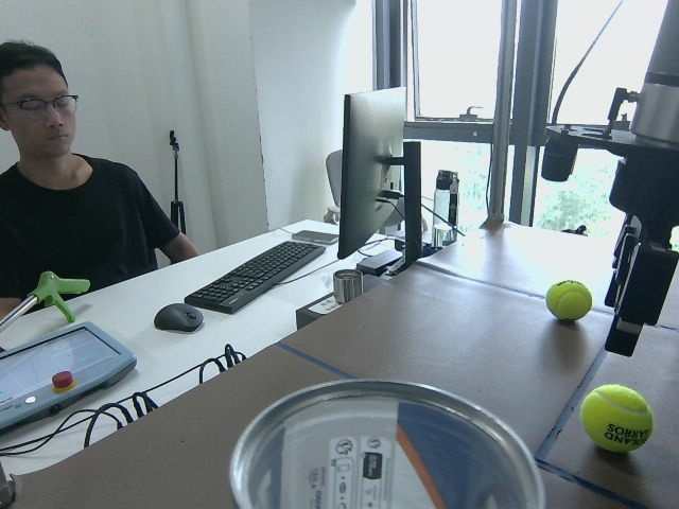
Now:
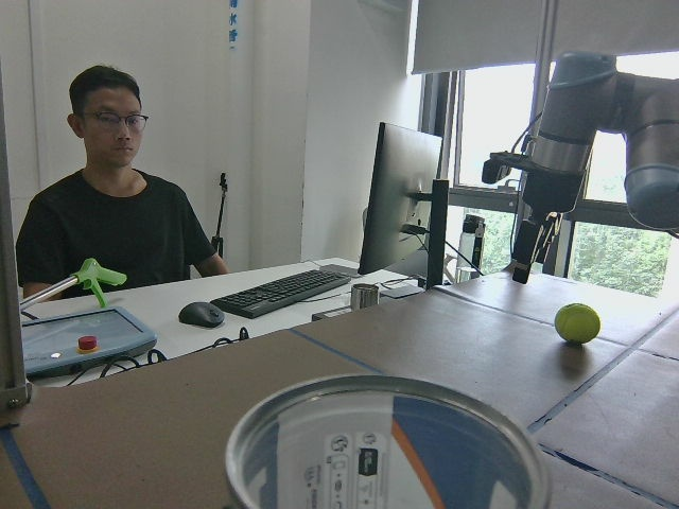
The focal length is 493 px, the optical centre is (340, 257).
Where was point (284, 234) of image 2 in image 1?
[247, 192]
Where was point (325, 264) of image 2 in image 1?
[296, 231]
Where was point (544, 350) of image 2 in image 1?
[539, 334]
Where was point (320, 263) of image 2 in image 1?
[292, 230]
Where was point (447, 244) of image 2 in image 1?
[423, 207]
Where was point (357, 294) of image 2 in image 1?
[339, 283]
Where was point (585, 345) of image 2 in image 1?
[578, 321]
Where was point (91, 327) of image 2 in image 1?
[63, 354]
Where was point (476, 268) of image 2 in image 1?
[453, 226]
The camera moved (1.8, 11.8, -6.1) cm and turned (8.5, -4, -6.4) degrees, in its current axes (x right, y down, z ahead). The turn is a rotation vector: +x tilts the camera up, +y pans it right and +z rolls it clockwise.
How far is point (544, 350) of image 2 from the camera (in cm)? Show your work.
Same point in image 1: (539, 334)
Lens distortion: small
Corrected for the turn = (539, 334) rotated by (-8.5, 4, 6.4) degrees = (574, 441)
Shift in y = 441 - 350 = 91 px
Pixels from centre = 441 - 257 = 184 px
Depth = (focal length × move down - pixels from centre × move ahead) / shift = (493 × 11.8 - 184 × (-6.1)) / 91 = (5817.4 - (-1122.4)) / 91 = 6939.8 / 91 = 76.3 cm
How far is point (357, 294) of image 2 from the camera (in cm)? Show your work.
Same point in image 1: (339, 283)
Lens distortion: small
Corrected for the turn = (339, 283) rotated by (-8.5, 4, 6.4) degrees = (367, 359)
Shift in y = 359 - 294 = 65 px
Pixels from centre = 359 - 257 = 102 px
Depth = (focal length × move down - pixels from centre × move ahead) / shift = (493 × 11.8 - 102 × (-6.1)) / 65 = (5817.4 - (-622.2)) / 65 = 6439.6 / 65 = 99.1 cm
